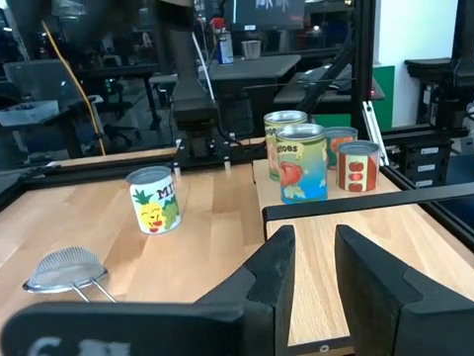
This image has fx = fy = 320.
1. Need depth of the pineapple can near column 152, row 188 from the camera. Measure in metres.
Somewhere near 0.454 metres.
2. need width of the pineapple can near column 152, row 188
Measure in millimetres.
59 millimetres wide.
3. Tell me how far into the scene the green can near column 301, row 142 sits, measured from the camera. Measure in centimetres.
Estimated at 40.1 centimetres.
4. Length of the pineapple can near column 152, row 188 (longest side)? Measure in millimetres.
About 100 millimetres.
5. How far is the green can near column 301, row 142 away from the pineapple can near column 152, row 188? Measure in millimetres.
Approximately 223 millimetres.
